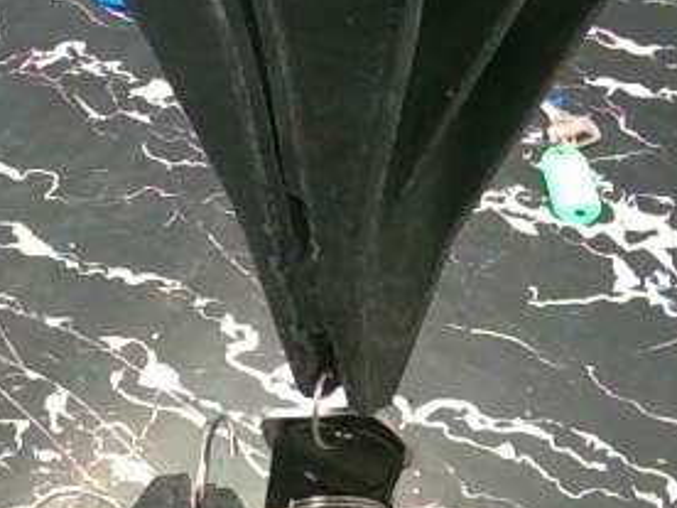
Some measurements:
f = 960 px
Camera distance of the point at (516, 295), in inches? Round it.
18 in

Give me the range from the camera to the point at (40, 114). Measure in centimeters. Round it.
54 cm

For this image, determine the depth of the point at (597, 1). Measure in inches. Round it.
6 in

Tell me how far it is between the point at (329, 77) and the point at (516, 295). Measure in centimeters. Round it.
37 cm

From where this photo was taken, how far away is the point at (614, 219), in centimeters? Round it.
50 cm

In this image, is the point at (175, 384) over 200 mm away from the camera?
yes

